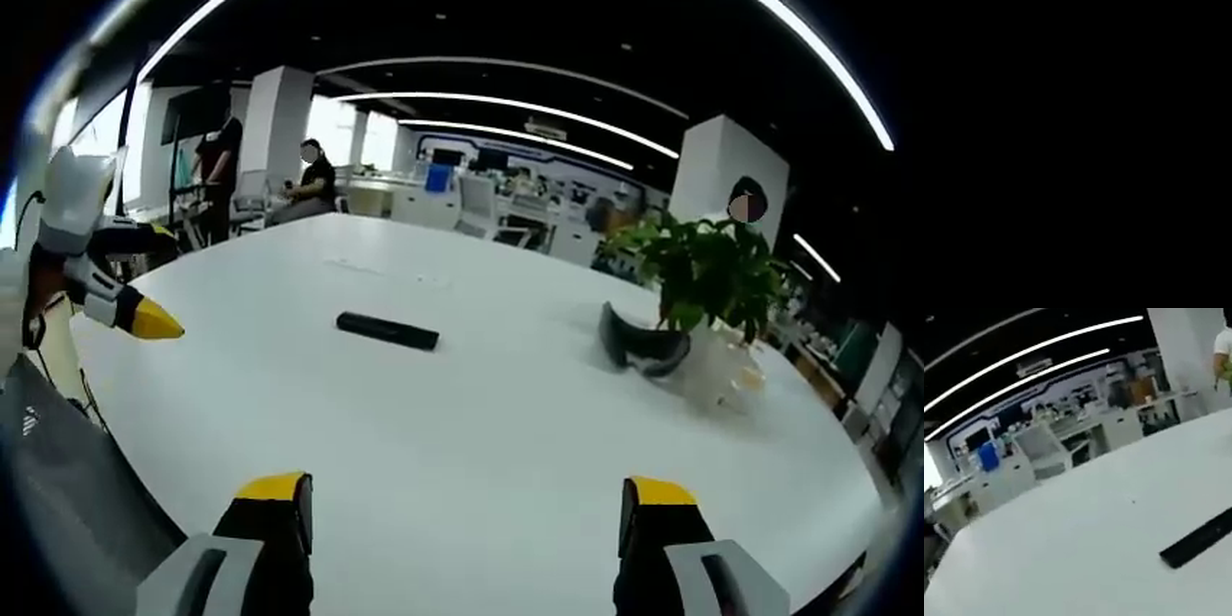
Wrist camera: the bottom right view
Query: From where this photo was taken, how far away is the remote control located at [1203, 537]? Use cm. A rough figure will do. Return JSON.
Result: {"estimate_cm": 33}
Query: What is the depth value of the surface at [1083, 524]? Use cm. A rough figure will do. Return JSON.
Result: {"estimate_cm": 57}
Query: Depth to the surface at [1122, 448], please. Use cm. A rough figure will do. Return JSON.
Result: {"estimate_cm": 107}
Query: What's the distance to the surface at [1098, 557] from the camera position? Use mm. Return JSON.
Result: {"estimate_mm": 419}
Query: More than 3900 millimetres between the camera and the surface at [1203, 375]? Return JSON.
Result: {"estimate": false}
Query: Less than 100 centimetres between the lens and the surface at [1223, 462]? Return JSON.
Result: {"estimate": true}
